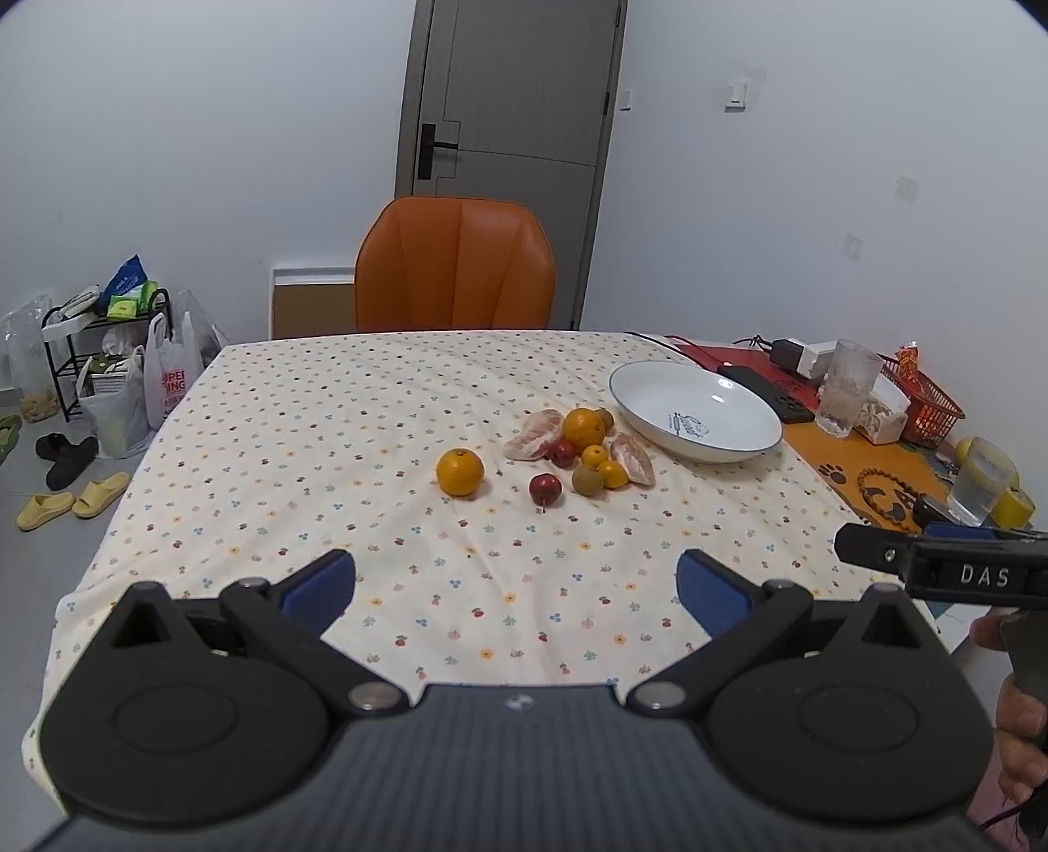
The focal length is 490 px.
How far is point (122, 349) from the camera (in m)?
1.48
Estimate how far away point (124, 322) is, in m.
1.45
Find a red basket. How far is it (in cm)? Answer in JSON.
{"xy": [933, 412], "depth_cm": 58.9}
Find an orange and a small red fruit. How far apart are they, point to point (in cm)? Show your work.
Orange: at (460, 468), depth ≈ 38.9 cm
Small red fruit: at (543, 489), depth ≈ 39.7 cm
Difference in the image plane ≈ 7.0 cm
Depth difference = 39.7 − 38.9 = 0.8 cm
Straight-line distance = √(difference in the image plane² + depth difference²) = √(7.0² + 0.8²) = 7.0 cm
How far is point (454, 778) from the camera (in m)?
0.04
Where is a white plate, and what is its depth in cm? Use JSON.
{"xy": [686, 409], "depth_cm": 57.6}
